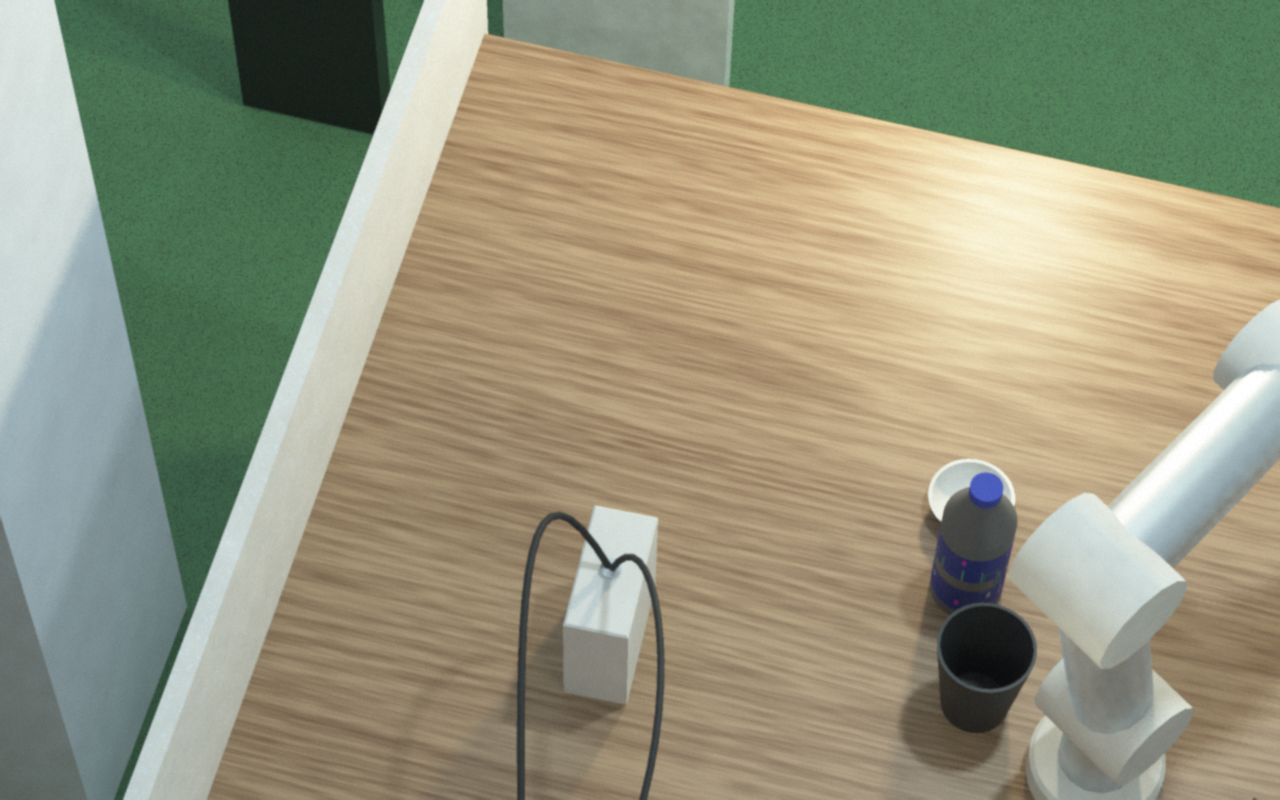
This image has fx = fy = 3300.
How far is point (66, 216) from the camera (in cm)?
316.5
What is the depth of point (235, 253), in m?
4.25
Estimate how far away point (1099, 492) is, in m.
3.15
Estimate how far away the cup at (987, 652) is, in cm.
312.0
